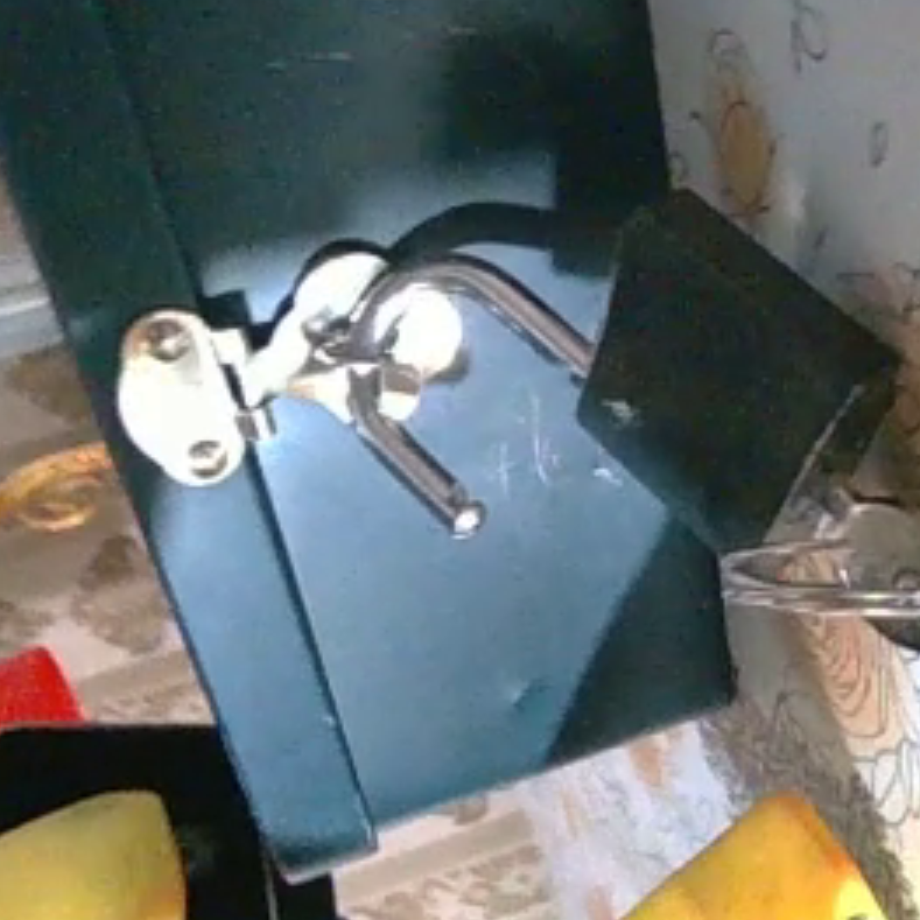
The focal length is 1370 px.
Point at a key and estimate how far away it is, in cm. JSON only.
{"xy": [890, 578], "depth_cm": 13.3}
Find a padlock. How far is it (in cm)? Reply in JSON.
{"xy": [732, 379], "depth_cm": 13.3}
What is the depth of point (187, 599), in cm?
17.2
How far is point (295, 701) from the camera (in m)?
0.185
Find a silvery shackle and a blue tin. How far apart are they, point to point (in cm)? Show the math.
Silvery shackle: pixel (407, 453), depth ≈ 16.8 cm
Blue tin: pixel (327, 47), depth ≈ 14.8 cm
Offset across the image ≈ 4.4 cm
Depth offset = 16.8 - 14.8 = 2.0 cm
Total distance = √(offset across the image² + depth offset²) = √(4.4² + 2.0²) = 4.8 cm
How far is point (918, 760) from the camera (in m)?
0.151
